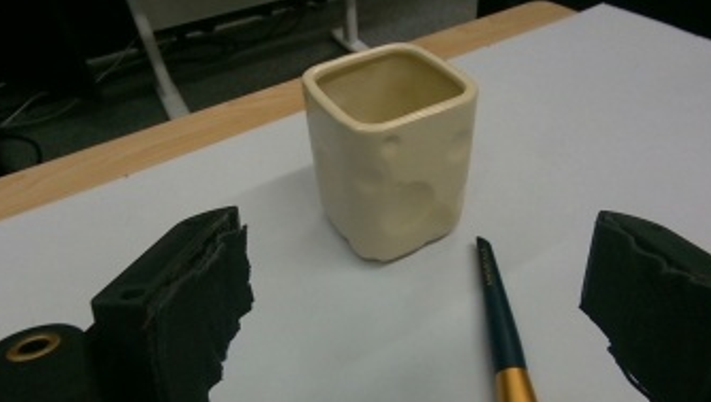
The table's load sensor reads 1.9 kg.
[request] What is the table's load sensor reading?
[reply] 1.9 kg
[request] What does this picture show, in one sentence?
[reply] A robot gripper's two dark jaws reach toward a cream, square-shaped cup and a dark-handled tool with a gold band on a white surface.
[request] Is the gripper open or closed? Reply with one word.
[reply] Open
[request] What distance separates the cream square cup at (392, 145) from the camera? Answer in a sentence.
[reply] Looking through the camera, the cream square cup at (392, 145) is about 9.2 inches away.
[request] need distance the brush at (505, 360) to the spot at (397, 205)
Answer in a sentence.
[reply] Between the brush at (505, 360) and the spot at (397, 205), the distance is 3.9 inches.
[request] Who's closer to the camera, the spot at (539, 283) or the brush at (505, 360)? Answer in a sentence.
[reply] From the camera's viewpoint, the closer of the spot at (539, 283) and the brush at (505, 360) is the brush at (505, 360).
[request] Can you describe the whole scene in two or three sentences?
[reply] A cream cup with rounded corners and shallow dimples stands on a white surface laid over a wooden table, with a slim dark teal and gold handle lying near it. Two dark, ragged-edged gripper jaws come in from the left and right. Behind the table there is a dark floor with pale furniture legs and some cables.
